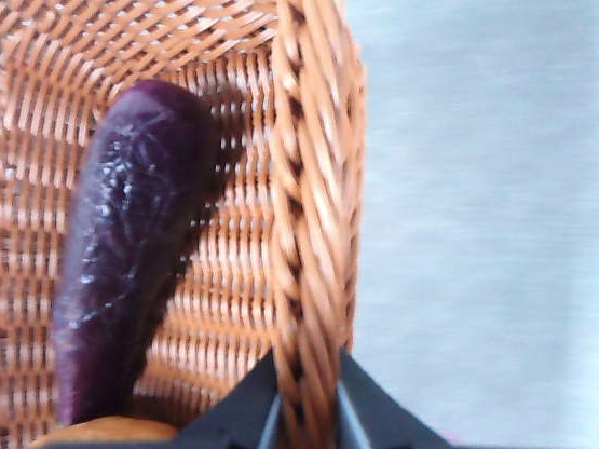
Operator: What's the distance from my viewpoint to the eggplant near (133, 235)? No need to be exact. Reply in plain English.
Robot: From the lens, the eggplant near (133, 235) is about 7 in away.
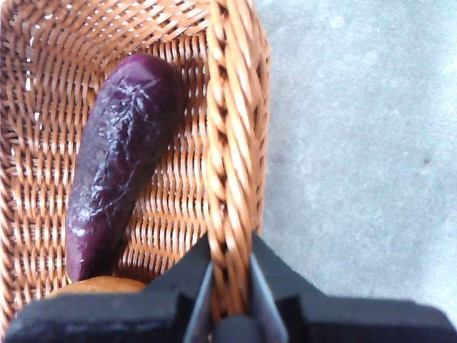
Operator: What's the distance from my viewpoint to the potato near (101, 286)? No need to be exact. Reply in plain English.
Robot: From the lens, the potato near (101, 286) is about 7 in away.
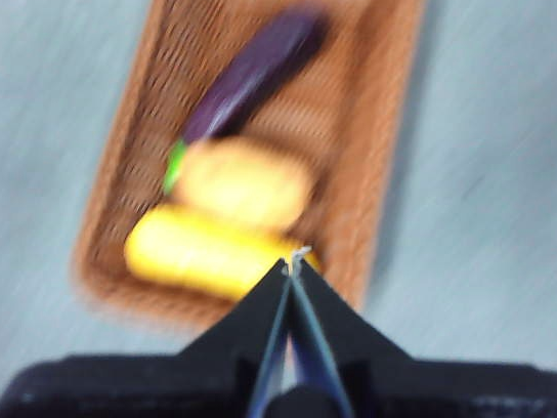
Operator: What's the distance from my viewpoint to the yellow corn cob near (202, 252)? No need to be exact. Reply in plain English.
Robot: From the lens, the yellow corn cob near (202, 252) is about 12 in away.
